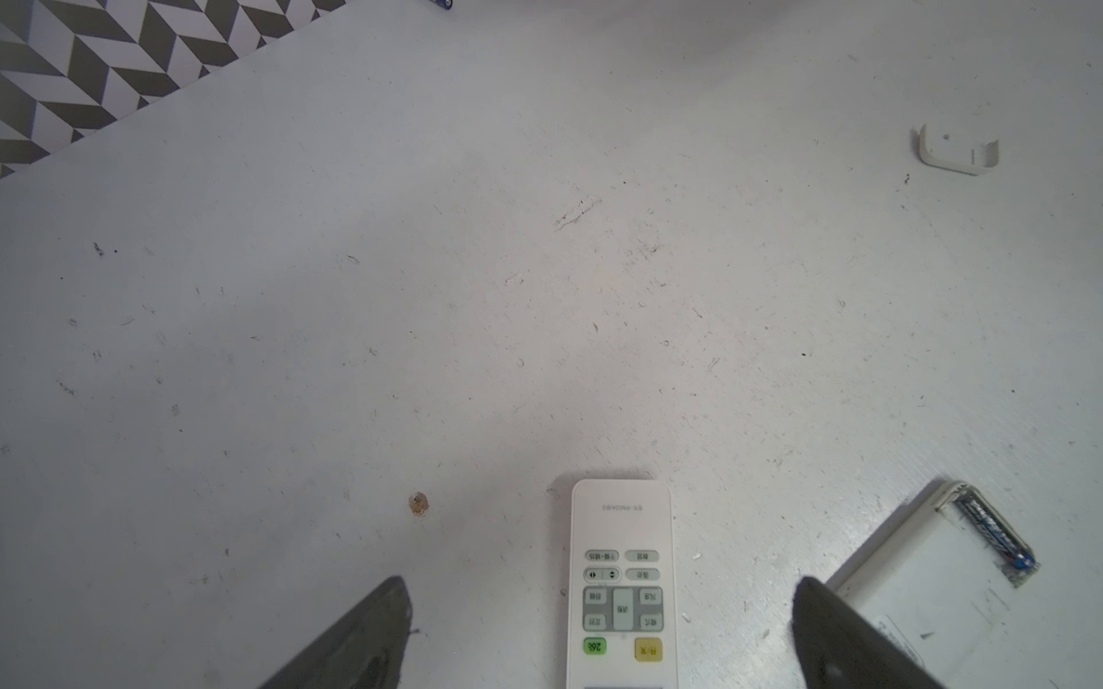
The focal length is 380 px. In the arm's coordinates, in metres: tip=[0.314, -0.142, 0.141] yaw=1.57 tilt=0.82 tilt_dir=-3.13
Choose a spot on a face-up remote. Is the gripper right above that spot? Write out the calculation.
Face-up remote: pixel (621, 518)
Going straight down, the gripper lands at: (593, 563)
Gap right in the image ≈ 0.015 m
Gap up in the image ≈ 0.020 m
Image right, in the arm's axes = (cos(yaw), sin(yaw)) = (cos(1.57), sin(1.57)) = (0.001, 1.000)
Image up, in the arm's axes = (-sin(yaw), cos(yaw)) = (-1.000, 0.001)
Move = gap right × image right + gap up × image up = 0.015 × (0.001, 1.000) + 0.020 × (-1.000, 0.001) = (-0.020, 0.015) m
Goal = tip + move = (0.314, -0.142) + (-0.020, 0.015) = (0.294, -0.127) m
Distance to move = √((-0.020)² + 0.015²) = 0.025 m
Lined up (within 0.02 m)? 0.025 ≥ 0.02, so no
